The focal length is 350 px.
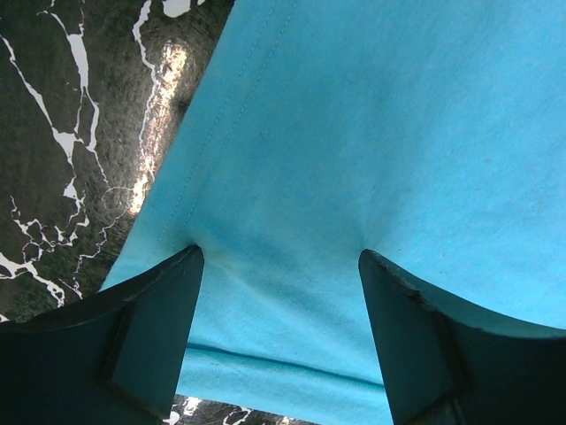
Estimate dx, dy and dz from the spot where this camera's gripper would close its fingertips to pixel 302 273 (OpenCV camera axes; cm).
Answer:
(1.0, 0.7, 1.0)

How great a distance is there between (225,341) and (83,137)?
0.112 metres

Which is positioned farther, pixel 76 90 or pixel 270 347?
pixel 270 347

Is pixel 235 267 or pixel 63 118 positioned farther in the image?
pixel 235 267

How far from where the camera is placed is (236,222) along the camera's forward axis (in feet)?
0.481

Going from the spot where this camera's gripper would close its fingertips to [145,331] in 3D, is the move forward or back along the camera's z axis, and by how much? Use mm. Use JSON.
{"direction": "back", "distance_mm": 56}

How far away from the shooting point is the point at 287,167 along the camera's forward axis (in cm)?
13.8

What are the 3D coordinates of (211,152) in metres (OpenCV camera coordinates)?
(-0.028, -0.024, 0.134)

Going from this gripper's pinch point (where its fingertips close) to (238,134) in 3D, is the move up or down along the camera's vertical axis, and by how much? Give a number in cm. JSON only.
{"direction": "up", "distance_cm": 5.0}

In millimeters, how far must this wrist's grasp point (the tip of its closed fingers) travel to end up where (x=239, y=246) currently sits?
19

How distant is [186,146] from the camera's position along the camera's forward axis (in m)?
0.133

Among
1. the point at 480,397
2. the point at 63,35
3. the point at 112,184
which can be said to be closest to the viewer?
the point at 480,397

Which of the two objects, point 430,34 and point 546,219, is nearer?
point 430,34

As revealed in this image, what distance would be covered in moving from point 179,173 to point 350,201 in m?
0.071

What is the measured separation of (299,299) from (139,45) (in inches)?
4.85

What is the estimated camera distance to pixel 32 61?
11.7cm

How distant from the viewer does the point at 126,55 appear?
0.118 m

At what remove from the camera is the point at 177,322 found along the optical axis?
121mm

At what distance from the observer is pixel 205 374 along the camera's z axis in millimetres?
174

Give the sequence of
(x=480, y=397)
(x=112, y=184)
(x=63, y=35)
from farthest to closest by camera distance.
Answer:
(x=112, y=184)
(x=63, y=35)
(x=480, y=397)

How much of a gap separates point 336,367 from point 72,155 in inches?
6.30

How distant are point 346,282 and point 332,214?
3.6 cm

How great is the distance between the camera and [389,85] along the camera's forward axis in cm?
12.7

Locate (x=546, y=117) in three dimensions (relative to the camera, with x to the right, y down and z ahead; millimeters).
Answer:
(104, -39, 135)

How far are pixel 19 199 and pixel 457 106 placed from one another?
6.99 inches

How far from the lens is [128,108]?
12.6cm

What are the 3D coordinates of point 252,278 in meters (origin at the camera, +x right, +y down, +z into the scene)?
(-0.015, 0.029, 0.158)
